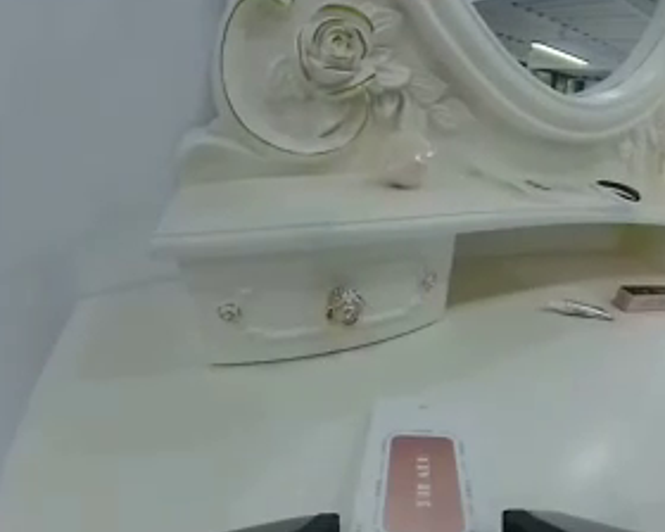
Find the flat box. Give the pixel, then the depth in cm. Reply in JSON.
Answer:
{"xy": [421, 504], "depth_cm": 9.4}

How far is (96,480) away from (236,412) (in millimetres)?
82

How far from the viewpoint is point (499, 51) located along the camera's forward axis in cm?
28.6

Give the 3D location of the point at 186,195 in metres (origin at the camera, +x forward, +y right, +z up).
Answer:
(0.255, -0.101, 0.050)

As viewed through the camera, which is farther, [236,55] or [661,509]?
[236,55]

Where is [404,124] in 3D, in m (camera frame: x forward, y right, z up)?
(0.311, 0.059, 0.126)

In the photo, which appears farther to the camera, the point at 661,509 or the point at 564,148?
the point at 564,148

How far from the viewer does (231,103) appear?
0.267 meters

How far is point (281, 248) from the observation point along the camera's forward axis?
0.615 ft

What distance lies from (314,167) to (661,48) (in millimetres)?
496

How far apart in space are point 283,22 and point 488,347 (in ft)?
0.921

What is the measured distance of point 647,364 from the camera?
0.660 feet

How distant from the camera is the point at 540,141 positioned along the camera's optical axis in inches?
13.37

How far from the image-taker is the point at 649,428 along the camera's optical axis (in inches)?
5.78

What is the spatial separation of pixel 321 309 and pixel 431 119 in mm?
211

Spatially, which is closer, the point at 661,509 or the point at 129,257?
the point at 661,509

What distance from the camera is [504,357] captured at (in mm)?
222

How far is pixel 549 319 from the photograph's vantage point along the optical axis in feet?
0.870
